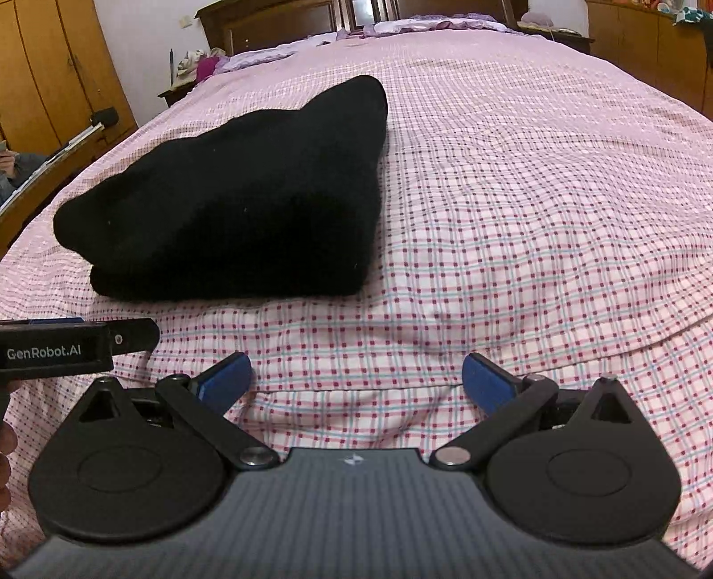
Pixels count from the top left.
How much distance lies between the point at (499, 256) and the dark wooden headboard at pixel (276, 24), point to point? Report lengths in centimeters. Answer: 226.0 centimeters
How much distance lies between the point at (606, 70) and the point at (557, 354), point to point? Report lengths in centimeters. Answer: 94.2 centimeters
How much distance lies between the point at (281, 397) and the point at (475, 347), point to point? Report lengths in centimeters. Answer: 10.9 centimeters
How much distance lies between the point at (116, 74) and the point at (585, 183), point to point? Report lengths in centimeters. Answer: 322.9 centimeters
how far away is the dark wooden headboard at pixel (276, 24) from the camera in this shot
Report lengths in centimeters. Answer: 163.5 centimeters
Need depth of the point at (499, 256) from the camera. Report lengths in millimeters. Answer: 185 millimeters
